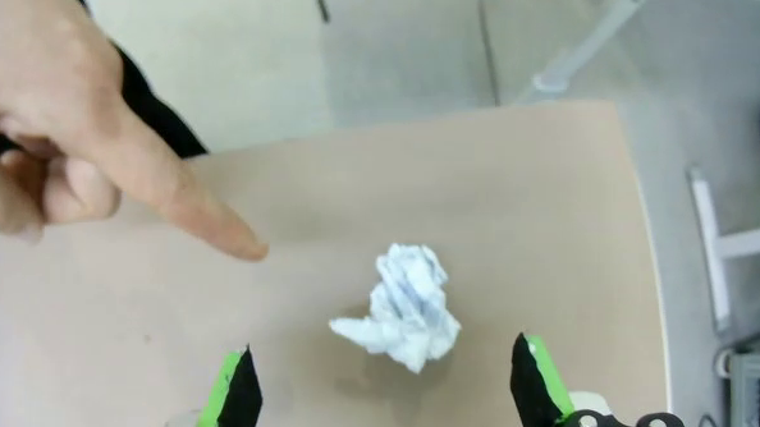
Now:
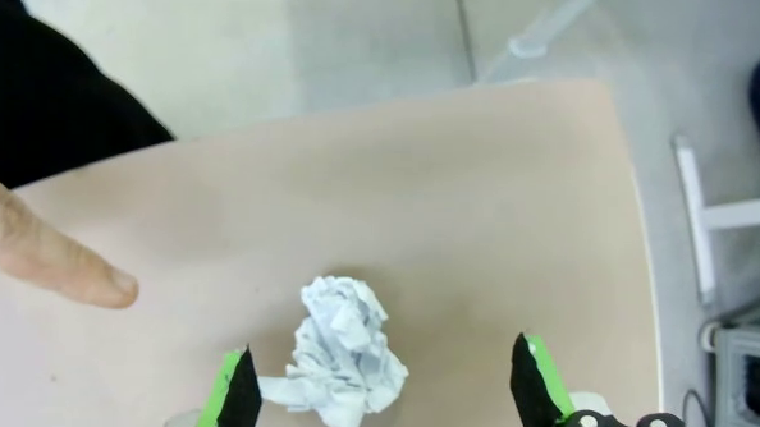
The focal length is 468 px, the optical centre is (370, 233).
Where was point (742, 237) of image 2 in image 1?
[756, 265]
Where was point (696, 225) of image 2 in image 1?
[711, 255]
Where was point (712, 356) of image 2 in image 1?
[726, 381]
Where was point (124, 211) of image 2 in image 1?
[231, 188]
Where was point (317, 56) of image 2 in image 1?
[352, 90]
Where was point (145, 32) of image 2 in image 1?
[187, 60]
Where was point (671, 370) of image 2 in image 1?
[686, 395]
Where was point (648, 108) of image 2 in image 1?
[664, 141]
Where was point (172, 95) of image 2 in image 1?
[212, 121]
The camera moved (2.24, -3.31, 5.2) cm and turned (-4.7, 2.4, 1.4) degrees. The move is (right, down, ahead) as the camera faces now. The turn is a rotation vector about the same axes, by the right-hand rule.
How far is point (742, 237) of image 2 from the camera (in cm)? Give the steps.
Same point in image 1: (756, 265)
Lens distortion: too large to triangulate
Estimated depth ≈ 118.3 cm
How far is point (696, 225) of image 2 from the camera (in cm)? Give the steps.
Same point in image 1: (711, 255)
Lens distortion: too large to triangulate
Estimated depth ≈ 114.8 cm
